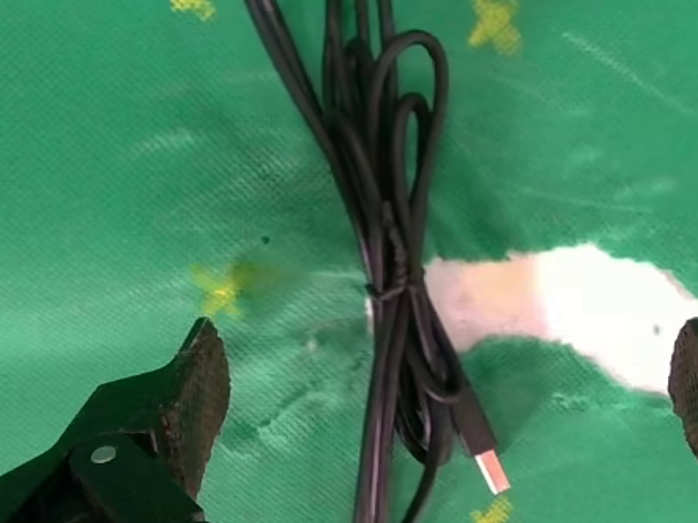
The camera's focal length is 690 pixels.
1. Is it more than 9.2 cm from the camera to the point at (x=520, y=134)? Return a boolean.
True
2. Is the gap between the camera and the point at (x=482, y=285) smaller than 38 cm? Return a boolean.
True
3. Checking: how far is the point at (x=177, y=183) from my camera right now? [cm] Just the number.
16.2
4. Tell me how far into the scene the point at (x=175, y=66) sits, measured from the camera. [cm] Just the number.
15.8
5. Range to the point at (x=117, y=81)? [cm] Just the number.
15.9
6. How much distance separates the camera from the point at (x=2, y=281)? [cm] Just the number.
16.4
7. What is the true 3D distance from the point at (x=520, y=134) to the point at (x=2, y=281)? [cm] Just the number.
12.5
